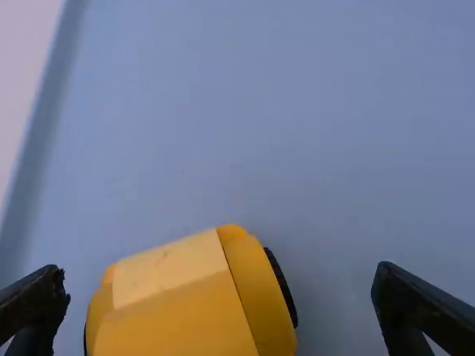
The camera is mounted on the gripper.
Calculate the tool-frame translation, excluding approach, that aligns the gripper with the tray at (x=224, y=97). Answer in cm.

right by 0.3 centimeters, then up by 3.4 centimeters

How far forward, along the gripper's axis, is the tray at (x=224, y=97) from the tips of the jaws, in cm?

8.4 centimeters

